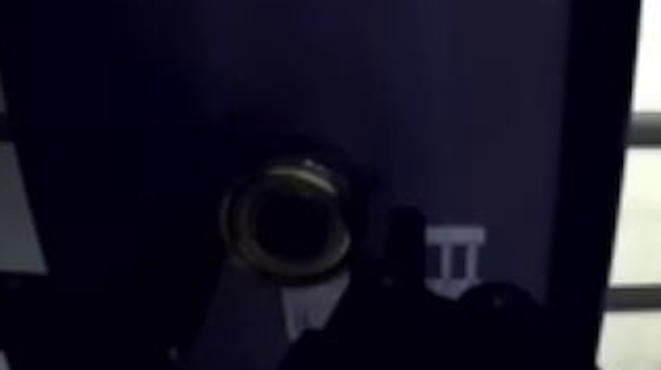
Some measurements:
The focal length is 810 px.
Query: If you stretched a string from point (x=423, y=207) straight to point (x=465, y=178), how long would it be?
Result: 0.012 m
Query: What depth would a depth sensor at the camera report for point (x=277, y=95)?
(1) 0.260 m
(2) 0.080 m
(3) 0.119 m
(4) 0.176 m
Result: 4
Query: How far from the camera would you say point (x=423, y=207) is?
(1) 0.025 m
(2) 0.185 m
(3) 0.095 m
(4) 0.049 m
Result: 2
